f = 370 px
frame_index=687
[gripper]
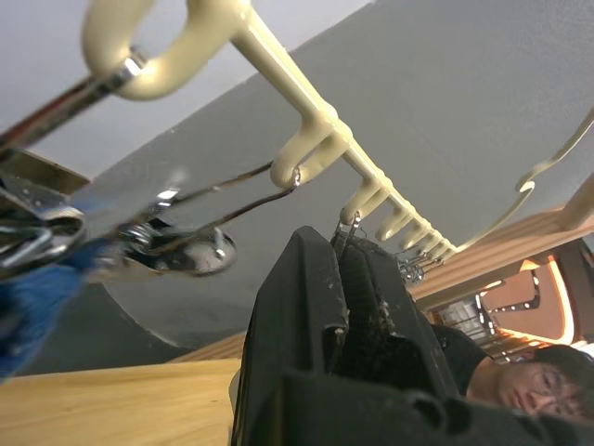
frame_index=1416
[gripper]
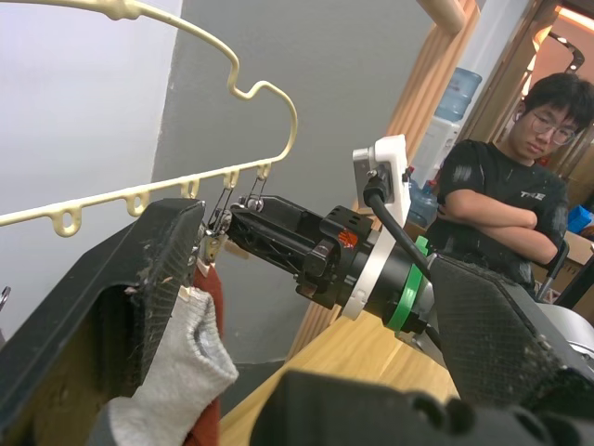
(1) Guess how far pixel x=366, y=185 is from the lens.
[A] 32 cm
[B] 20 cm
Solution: [B] 20 cm
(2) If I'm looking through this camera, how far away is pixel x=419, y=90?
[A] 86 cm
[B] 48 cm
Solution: [B] 48 cm
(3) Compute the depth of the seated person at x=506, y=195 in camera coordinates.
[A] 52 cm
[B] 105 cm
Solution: [B] 105 cm
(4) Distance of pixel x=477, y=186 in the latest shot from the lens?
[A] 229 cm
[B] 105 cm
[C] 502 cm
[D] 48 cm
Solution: [B] 105 cm
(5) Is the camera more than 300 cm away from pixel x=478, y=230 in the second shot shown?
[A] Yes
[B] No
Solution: [B] No
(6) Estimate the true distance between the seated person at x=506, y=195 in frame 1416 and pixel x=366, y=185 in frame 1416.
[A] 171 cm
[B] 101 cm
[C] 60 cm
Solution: [B] 101 cm
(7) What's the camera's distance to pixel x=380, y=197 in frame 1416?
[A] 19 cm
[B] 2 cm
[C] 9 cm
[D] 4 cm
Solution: [A] 19 cm
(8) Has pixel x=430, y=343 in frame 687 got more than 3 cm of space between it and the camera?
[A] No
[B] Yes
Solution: [B] Yes
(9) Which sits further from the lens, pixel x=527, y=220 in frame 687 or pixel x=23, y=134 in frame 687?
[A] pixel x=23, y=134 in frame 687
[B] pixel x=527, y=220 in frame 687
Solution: [B] pixel x=527, y=220 in frame 687
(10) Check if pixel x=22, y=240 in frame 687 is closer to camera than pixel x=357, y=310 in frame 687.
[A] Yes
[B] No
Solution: [B] No
